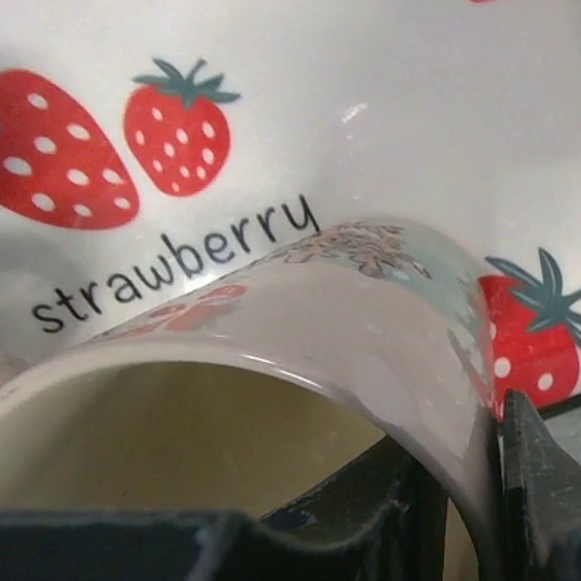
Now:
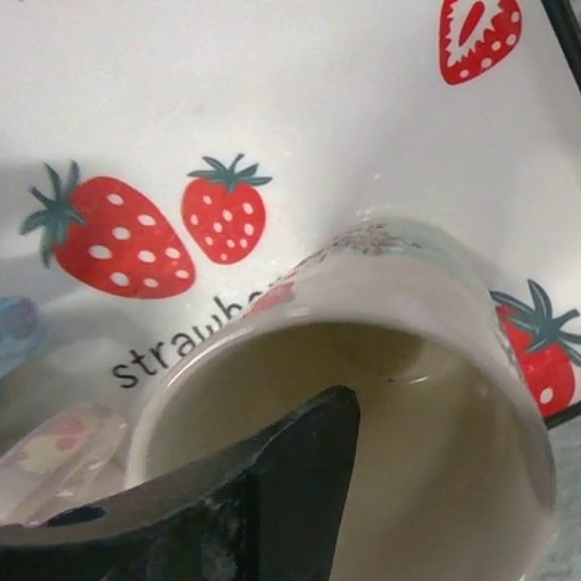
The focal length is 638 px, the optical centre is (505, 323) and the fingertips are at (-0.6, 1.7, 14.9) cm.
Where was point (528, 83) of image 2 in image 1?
[568, 9]
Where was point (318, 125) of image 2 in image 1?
[299, 35]
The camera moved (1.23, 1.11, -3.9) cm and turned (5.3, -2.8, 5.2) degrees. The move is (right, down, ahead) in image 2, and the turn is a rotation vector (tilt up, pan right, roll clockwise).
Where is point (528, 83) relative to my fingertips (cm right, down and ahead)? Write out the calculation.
Same point in image 1: (568, 9)
Lens distortion: small
With the camera's turn undone = (568, 9) rotated by (-5.3, 2.8, -5.2) degrees = (571, 72)
Parallax in x = 571 - 528 = 43 px
Pixels from centre = 571 - 505 = 66 px
Depth = (focal length * move right - pixels from centre * move ahead) / parallax = (638 * 1.23 - 66 * (-3.9)) / 43 = (784.74 - (-257.4)) / 43 = 1042.14 / 43 = 24.2 cm
Right of the camera = (x - centre x) * depth / focal length = (528 - 505) * 24.2 / 638 = 0.9 cm
Down from the camera = (y - centre y) * depth / focal length = (83 - 323) * 24.2 / 638 = -9.1 cm
From the fingertips = (right, down, depth) - fingertips = (0.9, -9.1, 24.2) - (-0.6, 1.7, 14.9) = (1.5, -10.8, 9.3) cm
Between the fingers? no
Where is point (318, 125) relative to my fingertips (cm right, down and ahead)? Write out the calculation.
Same point in image 1: (299, 35)
Lens distortion: small
With the camera's turn undone = (299, 35) rotated by (-5.3, 2.8, -5.2) degrees = (318, 124)
Parallax in y = 124 - 125 = -1 px, too small to triangulate
Estimated depth ~ 24.2 cm
Right of the camera = (x - centre x) * depth / focal length = (318 - 505) * 24.2 / 638 = -7.1 cm
Down from the camera = (y - centre y) * depth / focal length = (125 - 323) * 24.2 / 638 = -7.5 cm
From the fingertips = (right, down, depth) - fingertips = (-7.1, -7.5, 24.2) - (-0.6, 1.7, 14.9) = (-6.5, -9.2, 9.3) cm
Between the fingers? no
